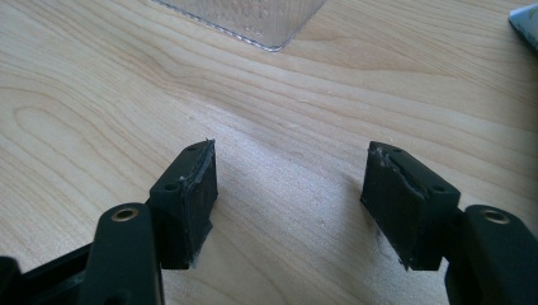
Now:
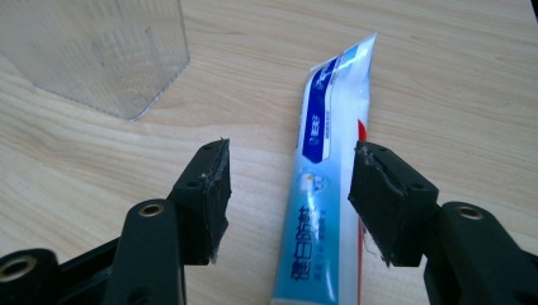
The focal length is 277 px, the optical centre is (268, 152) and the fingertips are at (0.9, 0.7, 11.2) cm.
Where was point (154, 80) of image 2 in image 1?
[298, 5]
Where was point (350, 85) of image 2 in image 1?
out of view
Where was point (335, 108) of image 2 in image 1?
out of view
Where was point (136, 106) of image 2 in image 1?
[277, 33]
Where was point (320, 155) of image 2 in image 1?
out of view
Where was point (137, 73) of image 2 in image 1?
out of view
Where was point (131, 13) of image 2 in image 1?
out of view
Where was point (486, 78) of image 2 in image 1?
out of view
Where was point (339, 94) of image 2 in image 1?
out of view
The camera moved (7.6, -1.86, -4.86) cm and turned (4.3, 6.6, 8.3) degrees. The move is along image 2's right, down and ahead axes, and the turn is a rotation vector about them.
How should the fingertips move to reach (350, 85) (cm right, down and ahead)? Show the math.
Same point in image 1: out of view, so can't triangulate
Estimated depth ≈ 18.3 cm
Right of the camera = (x − centre x) × depth / focal length = (350 − 268) × 18.3 / 277 = 5.4 cm
Down from the camera = (y − centre y) × depth / focal length = (85 − 152) × 18.3 / 277 = -4.4 cm
Offset = (right, down, depth) − fingertips = (5.4, -4.4, 18.3) − (0.9, 0.7, 11.2) = (4.5, -5.1, 7.1) cm
Would closing now pinch that exact spot? no
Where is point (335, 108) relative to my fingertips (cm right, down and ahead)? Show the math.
Same point in image 1: out of view, so can't triangulate
Estimated depth ≈ 16.9 cm
Right of the camera = (x − centre x) × depth / focal length = (335 − 268) × 16.9 / 277 = 4.1 cm
Down from the camera = (y − centre y) × depth / focal length = (108 − 152) × 16.9 / 277 = -2.7 cm
Offset = (right, down, depth) − fingertips = (4.1, -2.7, 16.9) − (0.9, 0.7, 11.2) = (3.2, -3.4, 5.7) cm
Would closing now pinch that exact spot? no
